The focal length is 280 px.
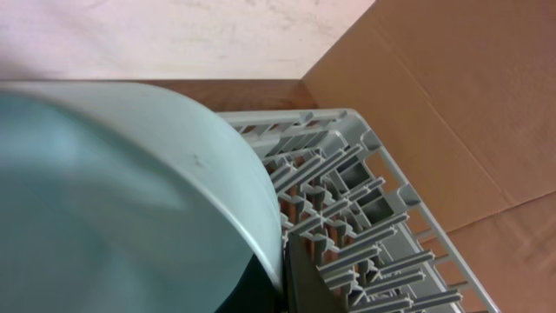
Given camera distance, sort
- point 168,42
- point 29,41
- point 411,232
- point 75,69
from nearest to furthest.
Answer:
point 29,41, point 75,69, point 168,42, point 411,232

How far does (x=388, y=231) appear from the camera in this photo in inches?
12.68

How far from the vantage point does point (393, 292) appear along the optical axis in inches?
14.39

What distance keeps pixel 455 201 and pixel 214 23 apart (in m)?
0.462

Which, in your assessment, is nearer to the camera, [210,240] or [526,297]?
[210,240]

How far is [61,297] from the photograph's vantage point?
11.6cm

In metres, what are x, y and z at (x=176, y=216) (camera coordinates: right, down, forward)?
(-0.046, 0.028, 0.130)

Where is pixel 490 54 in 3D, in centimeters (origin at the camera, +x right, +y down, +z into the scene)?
(31.3, -14.7, 40.6)

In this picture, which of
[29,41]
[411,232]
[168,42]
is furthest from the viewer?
[411,232]

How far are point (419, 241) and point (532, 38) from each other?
1.030 ft

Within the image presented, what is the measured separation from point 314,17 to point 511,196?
0.406 m

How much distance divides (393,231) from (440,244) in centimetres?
11.3

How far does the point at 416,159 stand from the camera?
49.4cm

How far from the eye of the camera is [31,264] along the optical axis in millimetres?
112

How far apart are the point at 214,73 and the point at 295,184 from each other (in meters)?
0.200

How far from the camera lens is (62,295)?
116mm

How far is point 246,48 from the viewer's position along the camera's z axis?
404mm

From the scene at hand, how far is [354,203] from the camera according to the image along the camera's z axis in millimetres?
437

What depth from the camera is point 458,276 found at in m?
0.377

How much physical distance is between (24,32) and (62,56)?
36 millimetres

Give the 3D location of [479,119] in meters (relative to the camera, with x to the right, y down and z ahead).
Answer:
(0.314, -0.055, 0.428)

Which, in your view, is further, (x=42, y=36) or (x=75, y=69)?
(x=75, y=69)

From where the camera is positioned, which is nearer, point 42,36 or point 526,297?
point 42,36
